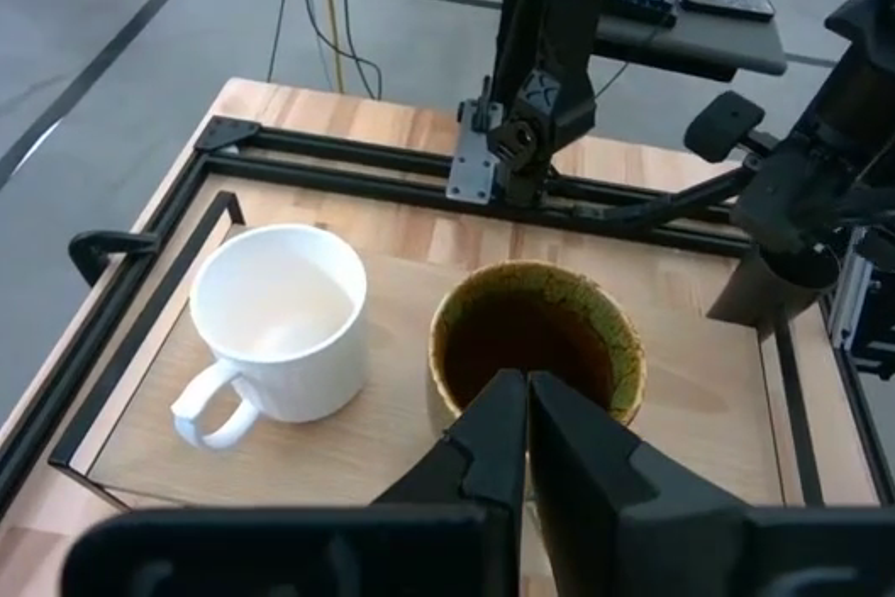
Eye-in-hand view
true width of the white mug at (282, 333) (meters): 0.077
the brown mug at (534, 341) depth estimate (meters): 0.308
